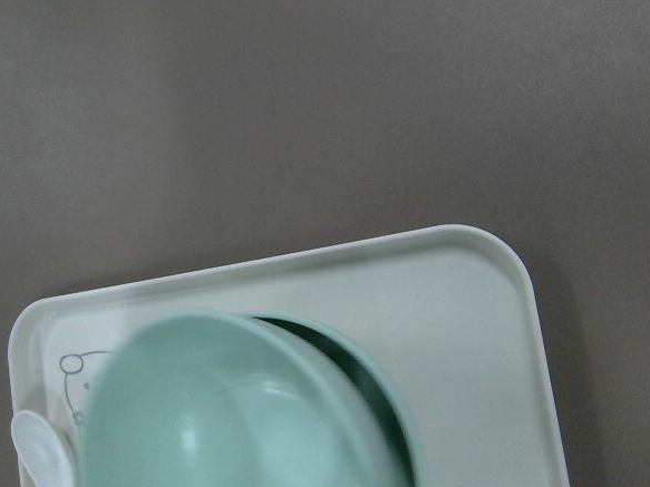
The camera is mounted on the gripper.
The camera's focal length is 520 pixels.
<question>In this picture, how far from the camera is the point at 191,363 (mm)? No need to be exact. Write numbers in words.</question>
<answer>two hundred twenty-nine millimetres</answer>
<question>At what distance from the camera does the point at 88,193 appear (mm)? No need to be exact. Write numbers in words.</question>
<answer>three hundred nineteen millimetres</answer>
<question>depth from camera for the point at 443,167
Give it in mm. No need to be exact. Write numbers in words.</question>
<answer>two hundred forty-eight millimetres</answer>
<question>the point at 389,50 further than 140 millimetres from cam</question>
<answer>yep</answer>
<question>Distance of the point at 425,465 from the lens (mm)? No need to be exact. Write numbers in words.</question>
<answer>two hundred forty-two millimetres</answer>
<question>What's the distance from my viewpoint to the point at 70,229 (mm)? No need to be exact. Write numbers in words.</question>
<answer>three hundred twenty-two millimetres</answer>
